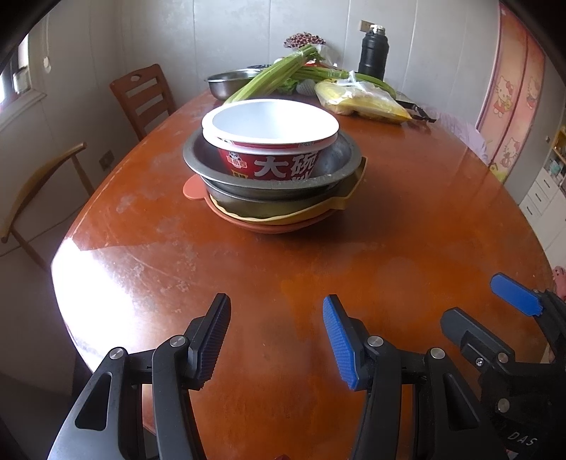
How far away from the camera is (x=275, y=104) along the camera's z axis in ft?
0.597

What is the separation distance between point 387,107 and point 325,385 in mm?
515

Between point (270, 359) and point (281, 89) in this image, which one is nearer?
point (270, 359)

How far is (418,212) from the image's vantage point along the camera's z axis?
0.216m

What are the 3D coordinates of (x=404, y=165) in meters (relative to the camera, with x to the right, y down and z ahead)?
(0.195, -0.119, 0.283)

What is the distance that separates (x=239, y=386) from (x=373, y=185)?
0.806 ft

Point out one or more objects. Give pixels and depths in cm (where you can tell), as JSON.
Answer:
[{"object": "black flask", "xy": [373, 53]}, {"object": "brown oval table", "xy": [406, 212], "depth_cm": 21.6}, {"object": "steel basin", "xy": [230, 82], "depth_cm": 39.5}, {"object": "red-and-white noodle bowl", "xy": [270, 141], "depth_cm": 12.4}, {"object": "yellow plate", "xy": [337, 203], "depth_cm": 14.7}, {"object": "orange plate", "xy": [192, 186], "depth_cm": 18.8}]

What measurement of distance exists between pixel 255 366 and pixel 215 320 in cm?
5.5

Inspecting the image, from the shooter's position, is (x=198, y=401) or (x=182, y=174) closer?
(x=198, y=401)

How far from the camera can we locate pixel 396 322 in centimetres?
13.9

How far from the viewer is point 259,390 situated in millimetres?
113

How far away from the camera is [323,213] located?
0.518 ft

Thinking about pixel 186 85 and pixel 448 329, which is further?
pixel 186 85

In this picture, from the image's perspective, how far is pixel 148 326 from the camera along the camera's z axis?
5.22 inches

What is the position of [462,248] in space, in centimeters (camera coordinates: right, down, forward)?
(21.1, 0.7, 18.5)

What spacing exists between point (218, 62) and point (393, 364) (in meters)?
1.318

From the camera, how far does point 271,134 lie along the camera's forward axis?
186mm

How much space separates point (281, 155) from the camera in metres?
0.134
